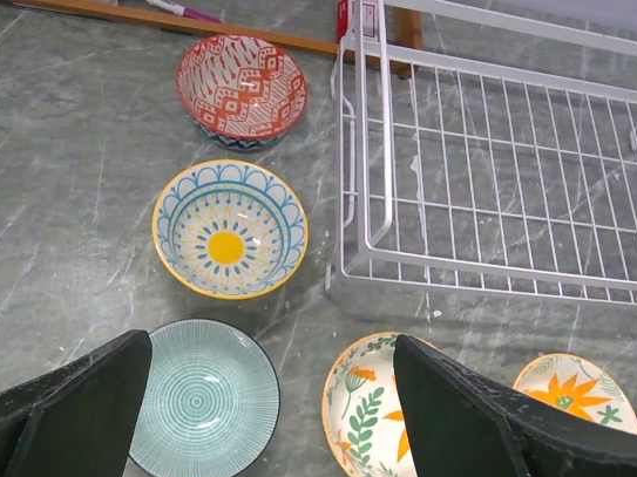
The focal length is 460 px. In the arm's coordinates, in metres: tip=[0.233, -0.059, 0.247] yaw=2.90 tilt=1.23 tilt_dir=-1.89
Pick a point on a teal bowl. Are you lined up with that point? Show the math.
Teal bowl: at (203, 401)
Where the gripper would land if lowered straight down: (221, 407)
Error right in the image ≈ -0.013 m
Error up in the image ≈ 0.004 m
Image right, in the arm's axes = (cos(yaw), sin(yaw)) = (cos(2.90), sin(2.90)) = (-0.971, 0.239)
Image up, in the arm's axes = (-sin(yaw), cos(yaw)) = (-0.239, -0.971)
Move = error right * image right + error up * image up = -0.013 * (-0.971, 0.239) + 0.004 * (-0.239, -0.971) = (0.012, -0.007) m
Target = tip + move = (0.233, -0.059) + (0.012, -0.007) = (0.245, -0.066) m
Length of the move = sqrt(0.012^2 + (-0.007)^2) = 0.014 m
Lined up (within 0.02 m)? 0.014 < 0.02, so yes
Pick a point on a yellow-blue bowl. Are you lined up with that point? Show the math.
Yellow-blue bowl: at (230, 229)
Where the gripper would land if lowered straight down: (221, 407)
Error right in the image ≈ 0.002 m
Error up in the image ≈ 0.155 m
Image right, in the arm's axes = (cos(yaw), sin(yaw)) = (cos(2.90), sin(2.90)) = (-0.971, 0.239)
Image up, in the arm's axes = (-sin(yaw), cos(yaw)) = (-0.239, -0.971)
Move = error right * image right + error up * image up = 0.002 * (-0.971, 0.239) + 0.155 * (-0.239, -0.971) = (-0.039, -0.150) m
Target = tip + move = (0.233, -0.059) + (-0.039, -0.150) = (0.194, -0.209) m
Length of the move = sqrt((-0.039)^2 + (-0.150)^2) = 0.155 m
Lined up (within 0.02 m)? 0.155 >= 0.02, so no
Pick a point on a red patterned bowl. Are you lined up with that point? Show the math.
Red patterned bowl: at (242, 88)
Where the gripper would land if lowered straight down: (221, 407)
Error right in the image ≈ 0.007 m
Error up in the image ≈ 0.308 m
Image right, in the arm's axes = (cos(yaw), sin(yaw)) = (cos(2.90), sin(2.90)) = (-0.971, 0.239)
Image up, in the arm's axes = (-sin(yaw), cos(yaw)) = (-0.239, -0.971)
Move = error right * image right + error up * image up = 0.007 * (-0.971, 0.239) + 0.308 * (-0.239, -0.971) = (-0.080, -0.297) m
Target = tip + move = (0.233, -0.059) + (-0.080, -0.297) = (0.153, -0.356) m
Length of the move = sqrt((-0.080)^2 + (-0.297)^2) = 0.308 m
Lined up (within 0.02 m)? 0.308 >= 0.02, so no
